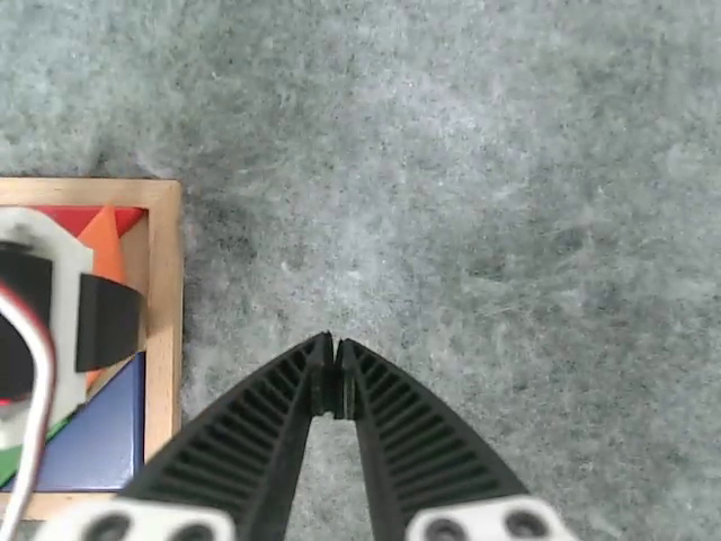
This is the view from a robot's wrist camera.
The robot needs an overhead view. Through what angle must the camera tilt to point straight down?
2 deg
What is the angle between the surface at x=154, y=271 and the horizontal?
3 deg
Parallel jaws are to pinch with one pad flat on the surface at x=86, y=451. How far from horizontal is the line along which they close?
88 deg
